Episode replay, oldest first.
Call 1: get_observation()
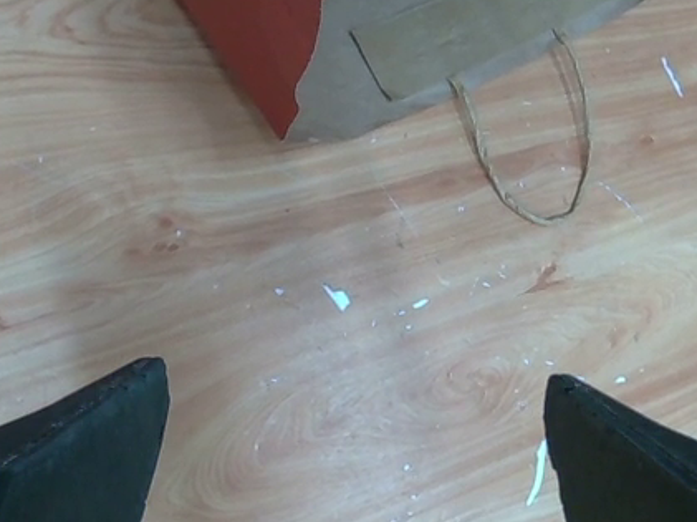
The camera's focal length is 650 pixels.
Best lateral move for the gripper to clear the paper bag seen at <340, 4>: right.
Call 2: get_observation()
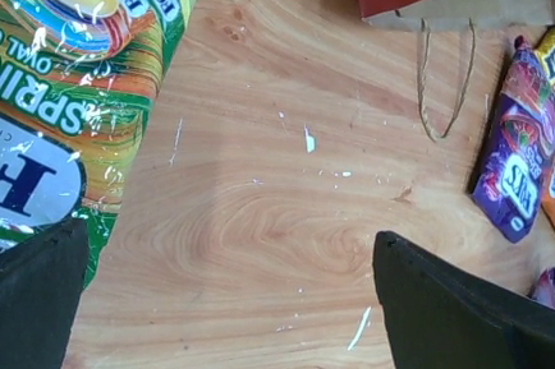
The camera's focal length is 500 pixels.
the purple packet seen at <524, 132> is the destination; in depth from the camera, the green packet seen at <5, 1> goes farther
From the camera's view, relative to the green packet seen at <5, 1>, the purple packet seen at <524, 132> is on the right.
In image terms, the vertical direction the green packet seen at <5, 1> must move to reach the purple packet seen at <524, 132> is down.
